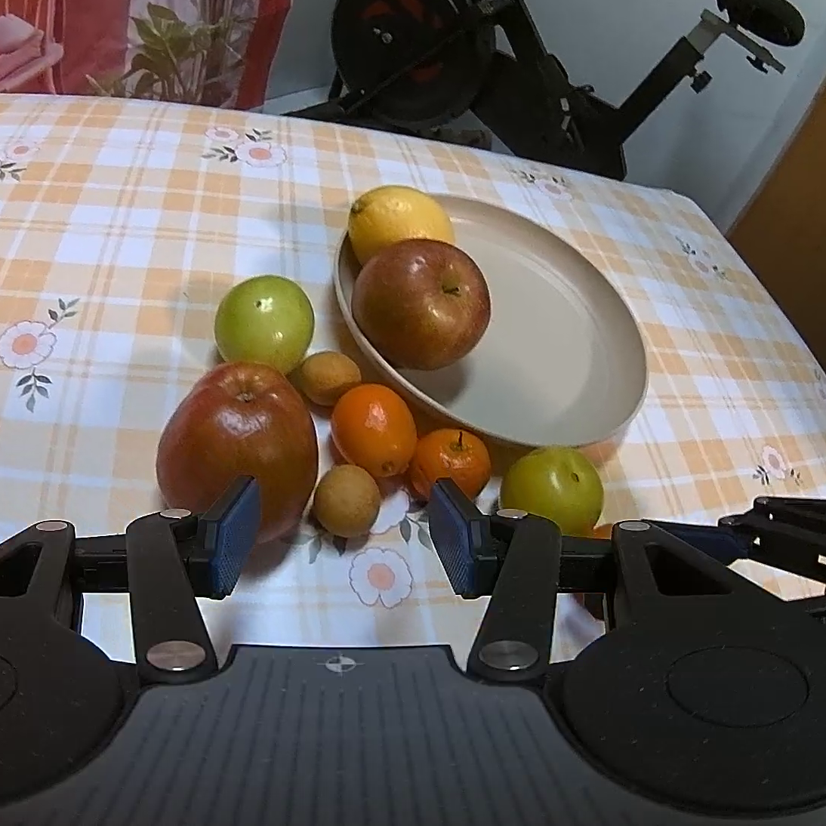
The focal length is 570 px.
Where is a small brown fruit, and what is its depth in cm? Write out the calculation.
Pixel: (346, 500)
Edges: (330, 533), (363, 469)
Size in the image = sqrt((363 - 330)**2 + (533 - 469)**2) = 72 px
Real size ~ 2.8 cm
Depth = focal length * real size / size in the image = 570 * 2.8 / 72 = 22.2 cm
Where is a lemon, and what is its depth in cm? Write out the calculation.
Pixel: (392, 214)
Edges: (347, 231), (443, 208)
Size in the image = sqrt((443 - 347)**2 + (231 - 208)**2) = 99 px
Real size ~ 5.4 cm
Depth = focal length * real size / size in the image = 570 * 5.4 / 99 = 31.1 cm
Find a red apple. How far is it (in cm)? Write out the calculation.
Pixel: (241, 422)
Edges: (171, 417), (317, 475)
Size in the image = sqrt((317 - 171)**2 + (475 - 417)**2) = 157 px
Real size ~ 5.6 cm
Depth = focal length * real size / size in the image = 570 * 5.6 / 157 = 20.3 cm
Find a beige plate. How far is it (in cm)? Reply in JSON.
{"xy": [556, 371], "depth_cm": 31.4}
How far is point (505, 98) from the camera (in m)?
1.194
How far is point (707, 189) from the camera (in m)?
1.181
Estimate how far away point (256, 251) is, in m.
0.326
